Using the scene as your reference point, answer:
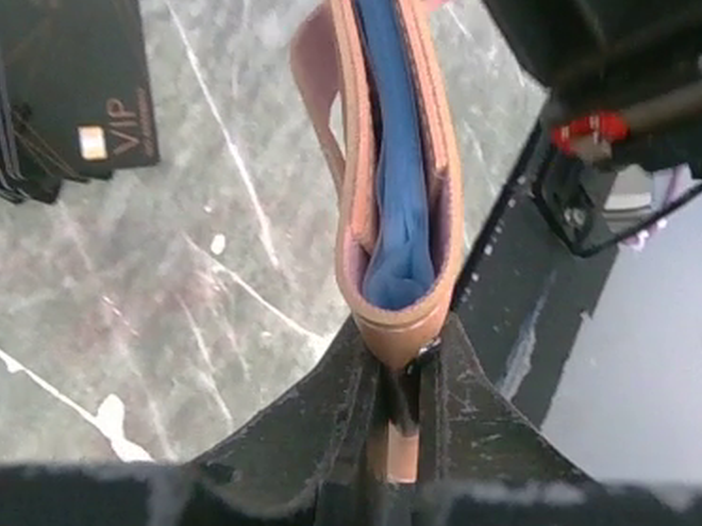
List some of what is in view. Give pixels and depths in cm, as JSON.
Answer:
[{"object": "card holder", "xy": [395, 129], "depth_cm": 11.5}]

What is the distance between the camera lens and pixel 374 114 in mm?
120

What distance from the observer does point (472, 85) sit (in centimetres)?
47.1

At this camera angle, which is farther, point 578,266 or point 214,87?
point 578,266

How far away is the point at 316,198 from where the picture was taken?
0.387m

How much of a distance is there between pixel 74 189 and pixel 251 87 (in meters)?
0.093

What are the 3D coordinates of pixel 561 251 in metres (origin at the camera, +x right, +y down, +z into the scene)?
(0.142, -0.008, 0.535)

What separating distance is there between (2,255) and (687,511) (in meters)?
0.289

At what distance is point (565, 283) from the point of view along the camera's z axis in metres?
0.535

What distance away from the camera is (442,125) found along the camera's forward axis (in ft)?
0.373

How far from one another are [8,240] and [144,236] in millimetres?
51

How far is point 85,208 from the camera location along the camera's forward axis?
1.016 ft

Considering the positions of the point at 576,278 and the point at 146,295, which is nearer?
the point at 146,295

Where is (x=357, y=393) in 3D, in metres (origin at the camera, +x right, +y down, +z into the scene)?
(0.001, 0.016, 0.100)

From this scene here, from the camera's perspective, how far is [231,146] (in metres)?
0.354

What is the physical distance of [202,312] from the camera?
345 millimetres

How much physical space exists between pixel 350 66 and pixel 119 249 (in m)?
0.216

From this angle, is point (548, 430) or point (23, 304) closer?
point (23, 304)
